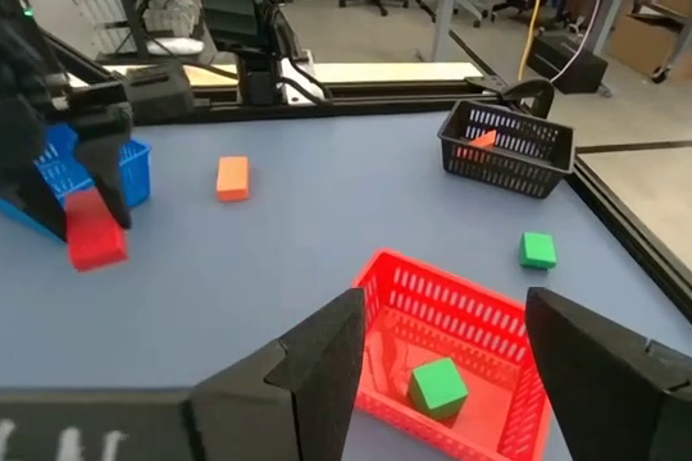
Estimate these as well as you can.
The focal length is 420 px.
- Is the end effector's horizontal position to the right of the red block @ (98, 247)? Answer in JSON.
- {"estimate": true}
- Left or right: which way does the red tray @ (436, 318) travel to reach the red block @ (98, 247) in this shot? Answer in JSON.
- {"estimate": "left"}
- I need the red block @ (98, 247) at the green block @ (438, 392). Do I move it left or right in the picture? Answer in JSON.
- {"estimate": "right"}
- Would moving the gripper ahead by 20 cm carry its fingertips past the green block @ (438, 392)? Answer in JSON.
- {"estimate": true}
